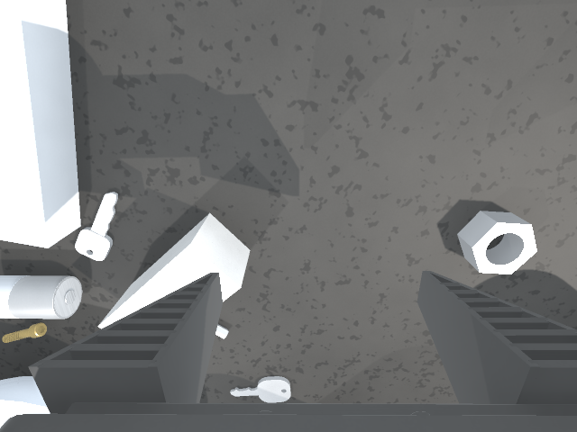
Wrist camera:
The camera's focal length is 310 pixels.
How far from the tips of my gripper is the bolt @ 30,331?
21.1 cm.
Determine how far the end effector tips are from the nut @ 503,251.
12.8 cm.
how far to the key @ 268,390 from gripper tips in each direction
Left: 3.0 cm, then down: 13.9 cm, then forward: 6.0 cm.
left or right to line up w/ the block @ 187,267?
Left.
Going 2 cm along the direction the fingers point: short of the battery @ 39,296 still?
Yes.
